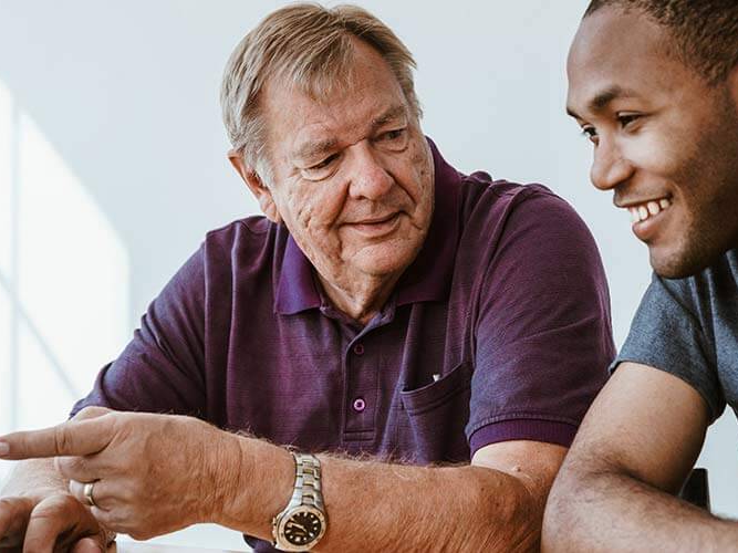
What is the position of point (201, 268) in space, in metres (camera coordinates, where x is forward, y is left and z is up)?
(2.12, 0.28, 0.01)

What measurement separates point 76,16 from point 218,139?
1.92 ft

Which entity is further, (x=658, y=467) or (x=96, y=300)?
(x=96, y=300)

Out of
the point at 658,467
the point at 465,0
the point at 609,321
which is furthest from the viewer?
the point at 465,0

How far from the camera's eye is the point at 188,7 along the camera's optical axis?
3.46m

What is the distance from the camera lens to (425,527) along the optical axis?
1.49 meters

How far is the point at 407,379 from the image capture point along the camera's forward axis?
188 cm

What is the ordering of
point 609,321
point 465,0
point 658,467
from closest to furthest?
point 658,467 < point 609,321 < point 465,0

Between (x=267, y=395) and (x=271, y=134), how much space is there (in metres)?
0.42

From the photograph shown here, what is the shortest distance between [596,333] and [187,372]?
0.69m

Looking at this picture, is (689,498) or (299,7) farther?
(299,7)

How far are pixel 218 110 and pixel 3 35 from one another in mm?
738

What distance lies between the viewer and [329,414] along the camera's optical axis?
198 centimetres

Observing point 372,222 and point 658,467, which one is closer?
point 658,467

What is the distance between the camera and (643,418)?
59.3 inches

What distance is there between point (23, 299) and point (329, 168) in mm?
1977

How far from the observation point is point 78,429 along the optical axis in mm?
1363

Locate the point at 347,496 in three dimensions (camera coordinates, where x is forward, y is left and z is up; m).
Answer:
(1.47, 0.02, -0.25)

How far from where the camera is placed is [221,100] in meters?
2.07

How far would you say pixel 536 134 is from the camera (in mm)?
3059

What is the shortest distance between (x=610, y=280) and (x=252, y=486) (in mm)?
1699

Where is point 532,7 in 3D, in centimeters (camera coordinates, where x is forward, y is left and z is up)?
(306, -40, 65)

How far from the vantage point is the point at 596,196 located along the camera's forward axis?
298cm
